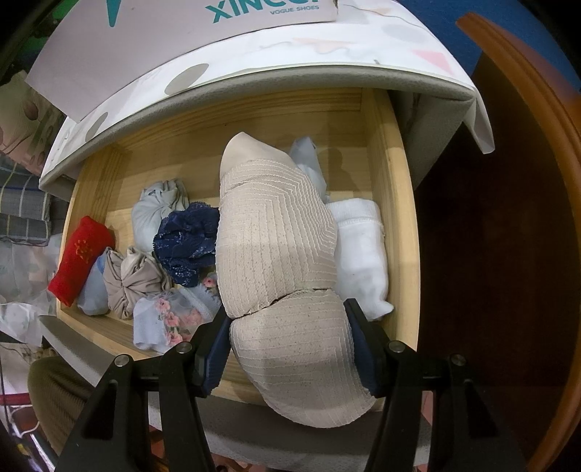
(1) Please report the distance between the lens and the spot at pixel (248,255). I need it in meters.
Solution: About 0.095 m
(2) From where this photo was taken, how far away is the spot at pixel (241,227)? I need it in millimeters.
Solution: About 102 mm
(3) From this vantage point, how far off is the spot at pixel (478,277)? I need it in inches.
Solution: About 7.2 in
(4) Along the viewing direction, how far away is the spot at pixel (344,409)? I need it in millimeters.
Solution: About 81 mm
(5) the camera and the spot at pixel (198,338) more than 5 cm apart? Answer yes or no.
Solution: Yes
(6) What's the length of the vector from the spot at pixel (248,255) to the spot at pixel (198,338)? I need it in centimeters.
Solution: About 4.1 cm
